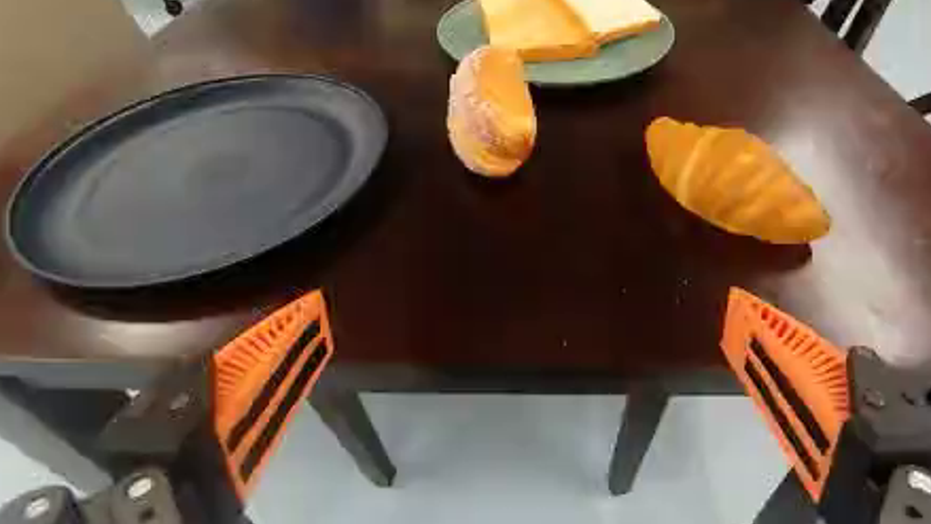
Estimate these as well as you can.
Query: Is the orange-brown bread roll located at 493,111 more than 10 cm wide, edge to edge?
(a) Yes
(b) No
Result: b
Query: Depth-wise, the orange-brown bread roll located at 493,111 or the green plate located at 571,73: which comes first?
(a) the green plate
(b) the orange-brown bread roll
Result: b
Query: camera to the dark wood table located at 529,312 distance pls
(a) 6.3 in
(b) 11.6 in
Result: b
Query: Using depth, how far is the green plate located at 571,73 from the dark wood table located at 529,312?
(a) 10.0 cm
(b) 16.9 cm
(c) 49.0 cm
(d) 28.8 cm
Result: d
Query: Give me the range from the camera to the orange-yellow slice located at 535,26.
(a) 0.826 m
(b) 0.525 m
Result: b
